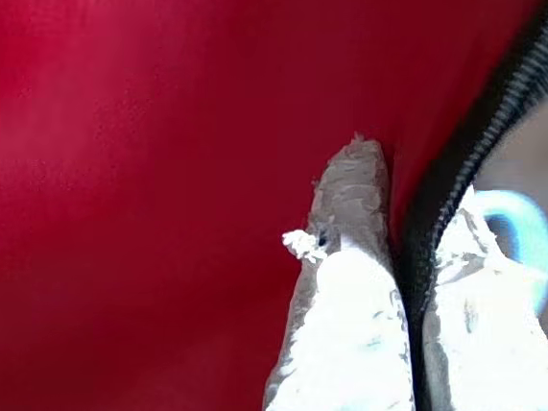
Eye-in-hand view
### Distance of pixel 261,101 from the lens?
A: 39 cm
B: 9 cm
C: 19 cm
C

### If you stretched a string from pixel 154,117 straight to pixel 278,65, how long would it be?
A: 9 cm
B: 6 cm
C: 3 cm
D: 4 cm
D

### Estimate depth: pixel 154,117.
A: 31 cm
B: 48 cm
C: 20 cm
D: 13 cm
C

